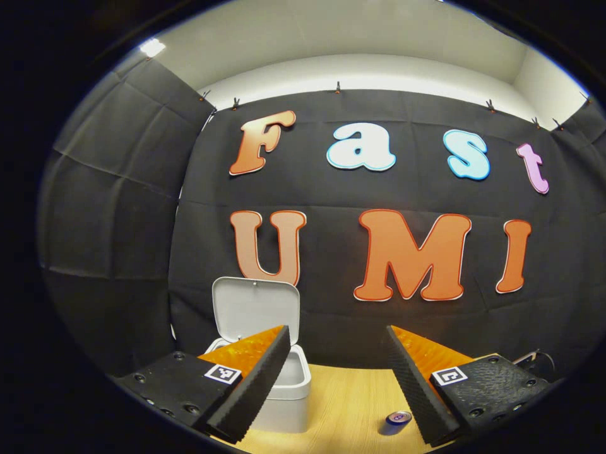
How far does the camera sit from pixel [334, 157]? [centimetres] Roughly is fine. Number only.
70
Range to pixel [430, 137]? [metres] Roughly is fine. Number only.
0.59
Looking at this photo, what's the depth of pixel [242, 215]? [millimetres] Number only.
792
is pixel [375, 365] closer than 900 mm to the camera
yep
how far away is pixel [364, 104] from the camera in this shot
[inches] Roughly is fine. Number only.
27
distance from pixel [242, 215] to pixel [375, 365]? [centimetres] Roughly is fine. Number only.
86
